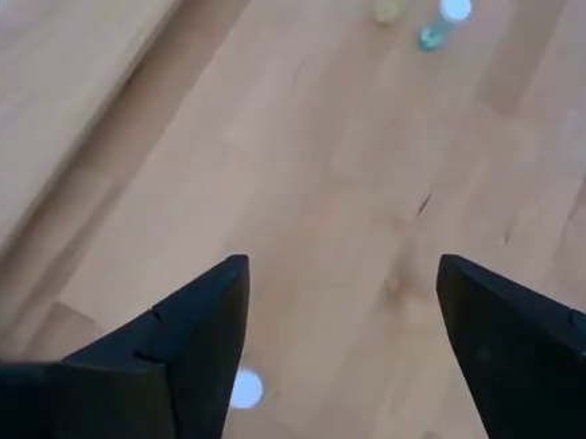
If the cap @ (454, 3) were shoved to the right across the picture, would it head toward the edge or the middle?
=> the edge
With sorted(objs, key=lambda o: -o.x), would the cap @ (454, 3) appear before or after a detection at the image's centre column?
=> before
